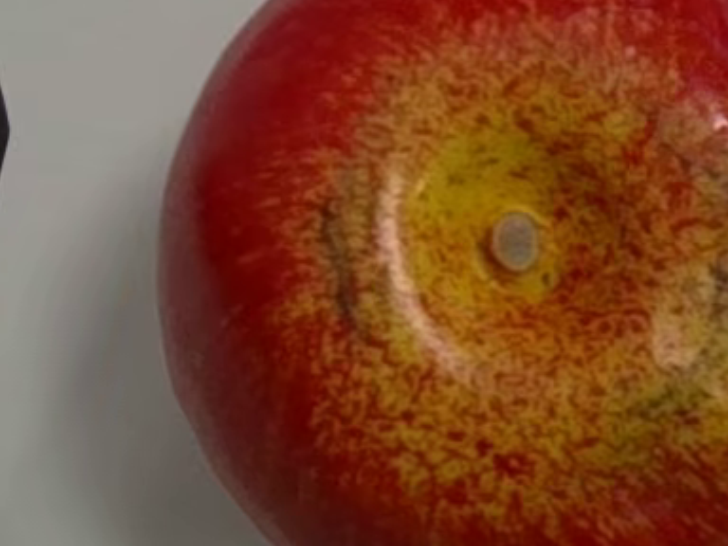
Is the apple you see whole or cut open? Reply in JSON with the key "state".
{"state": "whole"}
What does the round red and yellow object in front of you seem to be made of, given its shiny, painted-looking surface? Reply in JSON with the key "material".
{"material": "possibly plastic or coated foam, like an artificial fruit"}
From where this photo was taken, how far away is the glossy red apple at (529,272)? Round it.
I'd say 10 centimeters.
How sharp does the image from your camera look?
The image looks a little soft, with fine details slightly blurred.
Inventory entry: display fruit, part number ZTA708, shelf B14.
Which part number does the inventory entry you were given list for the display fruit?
The part number listed is ZTA708.
